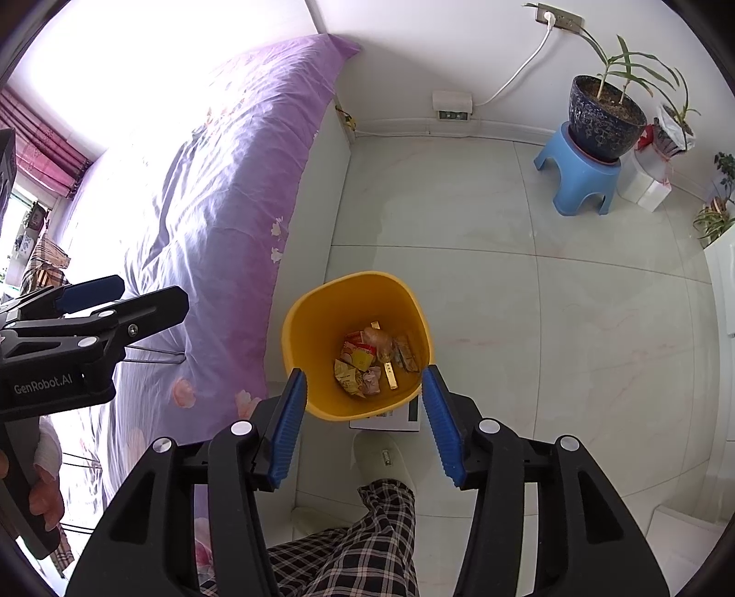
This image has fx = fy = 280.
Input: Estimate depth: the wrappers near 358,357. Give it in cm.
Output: That's 57.7 centimeters.
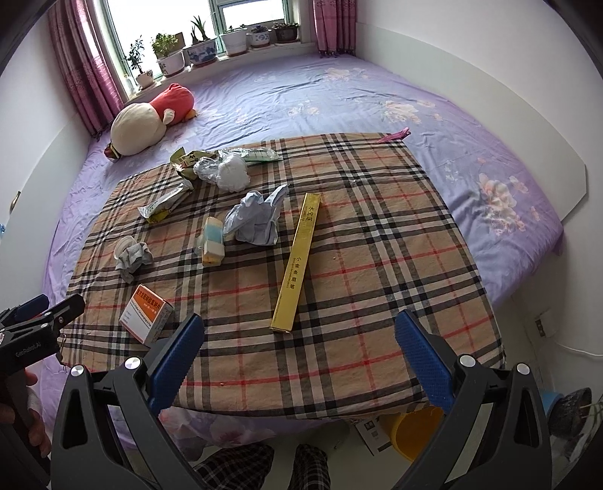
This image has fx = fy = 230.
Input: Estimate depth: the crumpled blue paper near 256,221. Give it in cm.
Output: That's 21.3 centimeters.
